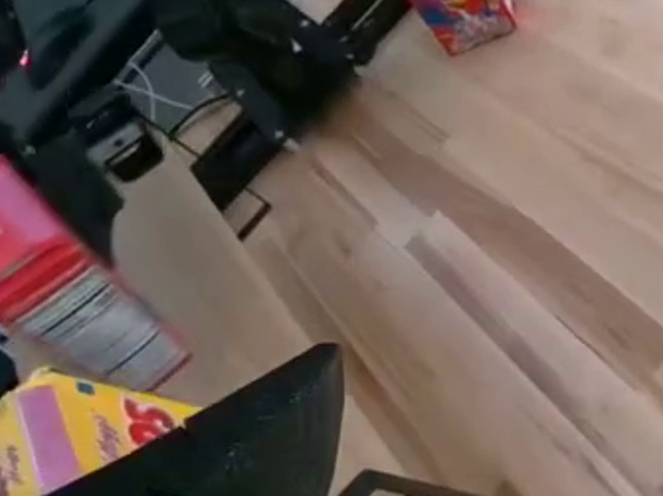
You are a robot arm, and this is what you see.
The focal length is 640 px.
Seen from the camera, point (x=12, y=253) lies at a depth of 13 inches.
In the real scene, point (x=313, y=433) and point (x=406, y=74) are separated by 24 inches, point to point.
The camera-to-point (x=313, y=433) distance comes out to 4 inches.
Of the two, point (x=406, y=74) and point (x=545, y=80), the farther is point (x=406, y=74).
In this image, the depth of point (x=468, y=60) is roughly 24 inches.
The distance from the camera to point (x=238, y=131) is 29 inches.
